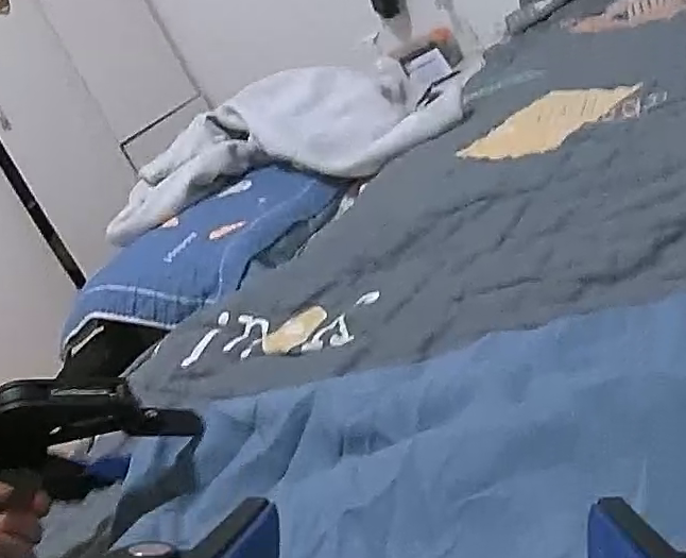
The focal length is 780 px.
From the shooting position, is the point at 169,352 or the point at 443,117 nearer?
the point at 169,352

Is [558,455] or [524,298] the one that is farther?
[524,298]

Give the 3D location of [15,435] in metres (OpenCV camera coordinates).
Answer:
(-0.187, 0.085, 0.415)

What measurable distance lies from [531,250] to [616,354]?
0.656 feet

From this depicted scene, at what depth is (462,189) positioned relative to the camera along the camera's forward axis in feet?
2.459

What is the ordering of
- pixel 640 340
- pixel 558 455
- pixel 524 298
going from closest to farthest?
pixel 558 455 → pixel 640 340 → pixel 524 298

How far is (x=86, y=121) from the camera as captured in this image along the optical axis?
214.2cm

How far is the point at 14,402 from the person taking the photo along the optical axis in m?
0.413

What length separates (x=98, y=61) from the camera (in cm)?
220.6

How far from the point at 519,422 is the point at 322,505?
10.3 centimetres

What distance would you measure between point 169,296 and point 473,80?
2.116 ft

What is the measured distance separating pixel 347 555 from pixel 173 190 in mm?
888

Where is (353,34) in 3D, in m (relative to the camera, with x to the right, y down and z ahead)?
(0.018, -0.664, 2.087)

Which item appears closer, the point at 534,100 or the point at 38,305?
the point at 534,100

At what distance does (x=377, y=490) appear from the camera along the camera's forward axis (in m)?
0.351

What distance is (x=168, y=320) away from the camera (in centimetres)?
99.2

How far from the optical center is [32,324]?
192.9cm

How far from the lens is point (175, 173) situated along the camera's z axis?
1.161 meters

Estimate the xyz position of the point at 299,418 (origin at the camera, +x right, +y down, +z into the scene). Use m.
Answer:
(-0.025, 0.078, 0.441)

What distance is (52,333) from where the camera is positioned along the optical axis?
1.968 m

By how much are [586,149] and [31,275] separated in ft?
5.341

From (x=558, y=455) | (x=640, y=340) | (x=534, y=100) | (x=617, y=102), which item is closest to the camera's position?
(x=558, y=455)

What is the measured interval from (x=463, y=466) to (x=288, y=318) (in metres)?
0.369
